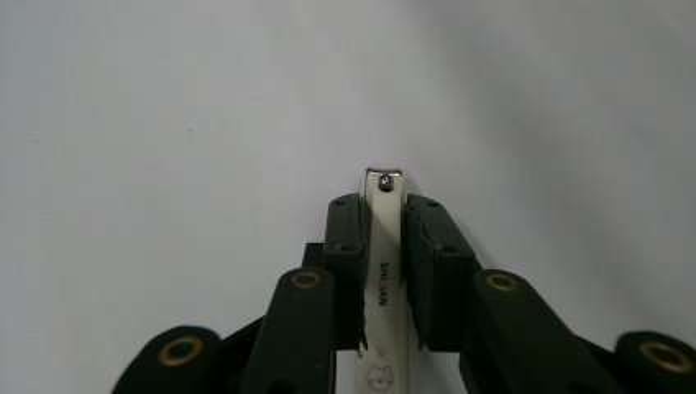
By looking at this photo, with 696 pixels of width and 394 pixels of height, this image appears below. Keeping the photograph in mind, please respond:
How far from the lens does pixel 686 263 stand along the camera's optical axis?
10.4 centimetres

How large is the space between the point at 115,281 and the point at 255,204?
53 mm

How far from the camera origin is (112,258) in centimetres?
12.1

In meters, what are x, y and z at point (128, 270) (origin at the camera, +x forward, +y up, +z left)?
(0.120, -0.024, 0.074)

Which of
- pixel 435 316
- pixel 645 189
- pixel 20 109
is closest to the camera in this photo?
pixel 435 316

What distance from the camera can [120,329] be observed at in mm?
115

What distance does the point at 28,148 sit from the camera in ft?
0.446

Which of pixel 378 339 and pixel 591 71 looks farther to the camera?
pixel 591 71

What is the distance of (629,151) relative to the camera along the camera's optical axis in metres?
0.114

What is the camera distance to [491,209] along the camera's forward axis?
113 millimetres

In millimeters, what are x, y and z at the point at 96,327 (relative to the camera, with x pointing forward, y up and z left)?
(116, -42, 82)

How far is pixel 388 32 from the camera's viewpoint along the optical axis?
134 mm

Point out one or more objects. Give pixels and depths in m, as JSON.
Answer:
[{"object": "nail clipper", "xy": [383, 247], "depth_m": 0.092}]

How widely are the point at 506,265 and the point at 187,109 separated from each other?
124mm

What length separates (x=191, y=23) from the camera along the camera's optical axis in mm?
144

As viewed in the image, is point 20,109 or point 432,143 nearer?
point 432,143

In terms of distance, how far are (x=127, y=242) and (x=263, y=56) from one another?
8.4 cm

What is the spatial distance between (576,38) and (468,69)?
40 millimetres
